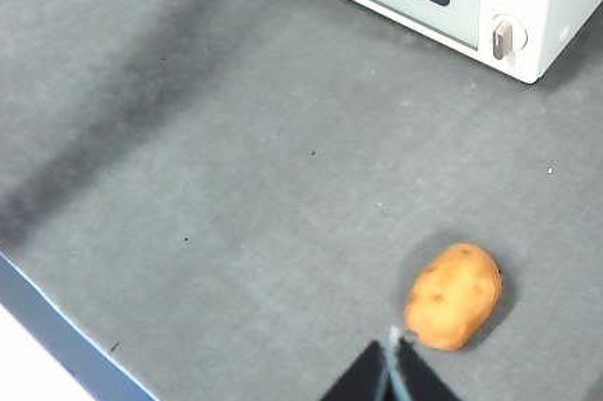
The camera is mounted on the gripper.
In a per-half count of items, which half's total, left or right, does the potato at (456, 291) add to?
right
Does hugging the left side of the frame give more or less clearance from the potato than hugging the right side?
more
